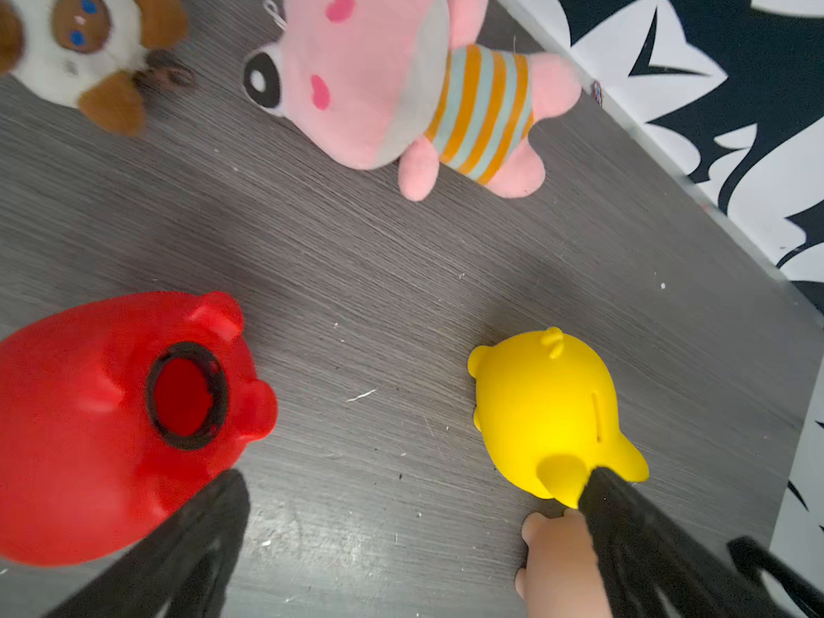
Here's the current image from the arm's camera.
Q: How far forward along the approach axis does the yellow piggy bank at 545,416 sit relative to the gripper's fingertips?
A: 11.4 cm
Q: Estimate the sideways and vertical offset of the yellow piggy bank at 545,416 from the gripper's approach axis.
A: 9.2 cm to the right, then 9.1 cm down
